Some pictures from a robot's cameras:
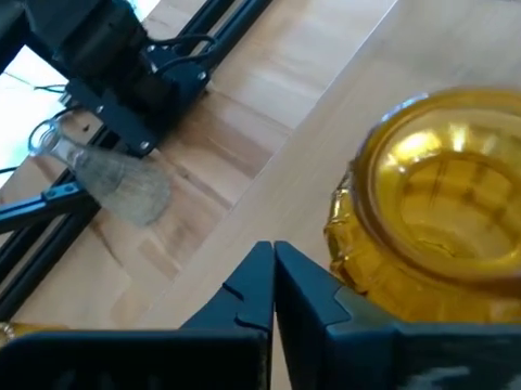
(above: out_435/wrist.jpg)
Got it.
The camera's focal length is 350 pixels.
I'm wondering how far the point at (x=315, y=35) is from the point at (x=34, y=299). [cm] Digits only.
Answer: 45.9
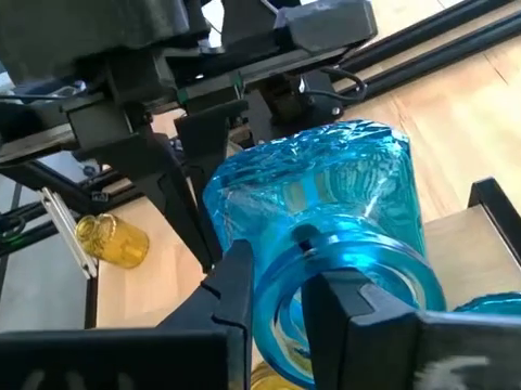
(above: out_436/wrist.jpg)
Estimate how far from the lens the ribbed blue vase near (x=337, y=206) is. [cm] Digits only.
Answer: 11.0
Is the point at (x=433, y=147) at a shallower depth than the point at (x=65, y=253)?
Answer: yes
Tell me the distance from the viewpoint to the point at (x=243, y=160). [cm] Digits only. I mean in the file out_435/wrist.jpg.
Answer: 38.3
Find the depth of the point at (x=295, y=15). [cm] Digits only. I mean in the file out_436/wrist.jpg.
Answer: 12.7
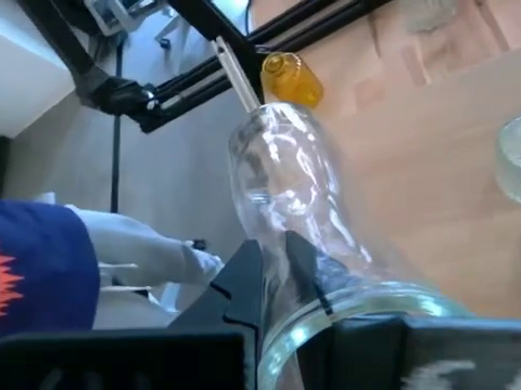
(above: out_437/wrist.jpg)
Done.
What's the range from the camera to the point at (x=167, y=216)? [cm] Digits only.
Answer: 185.4
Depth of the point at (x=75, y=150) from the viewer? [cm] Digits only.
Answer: 258.8
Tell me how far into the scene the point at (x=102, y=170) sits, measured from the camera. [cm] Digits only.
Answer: 230.7
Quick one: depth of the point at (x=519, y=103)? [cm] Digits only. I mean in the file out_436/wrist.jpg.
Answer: 40.3
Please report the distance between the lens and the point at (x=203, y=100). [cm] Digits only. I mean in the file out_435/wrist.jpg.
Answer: 43.3
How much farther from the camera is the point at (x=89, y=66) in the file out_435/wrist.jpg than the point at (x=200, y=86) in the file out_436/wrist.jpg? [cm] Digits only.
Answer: 18.2
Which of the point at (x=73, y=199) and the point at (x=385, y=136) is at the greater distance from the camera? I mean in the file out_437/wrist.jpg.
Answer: point at (x=73, y=199)
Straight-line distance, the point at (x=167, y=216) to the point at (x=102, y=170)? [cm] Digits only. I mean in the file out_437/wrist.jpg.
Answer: 78.1
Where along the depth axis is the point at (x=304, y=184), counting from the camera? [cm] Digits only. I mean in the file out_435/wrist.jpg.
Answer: 18.8
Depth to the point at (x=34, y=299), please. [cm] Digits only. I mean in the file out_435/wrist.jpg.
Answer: 40.7
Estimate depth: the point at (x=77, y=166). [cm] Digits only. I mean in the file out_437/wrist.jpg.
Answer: 250.6
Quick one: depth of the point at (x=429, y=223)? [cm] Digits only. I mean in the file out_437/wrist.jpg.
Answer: 27.3
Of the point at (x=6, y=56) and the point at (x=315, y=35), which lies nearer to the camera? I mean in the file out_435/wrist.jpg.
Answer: point at (x=315, y=35)
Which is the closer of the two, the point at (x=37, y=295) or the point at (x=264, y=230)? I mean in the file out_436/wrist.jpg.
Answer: point at (x=264, y=230)
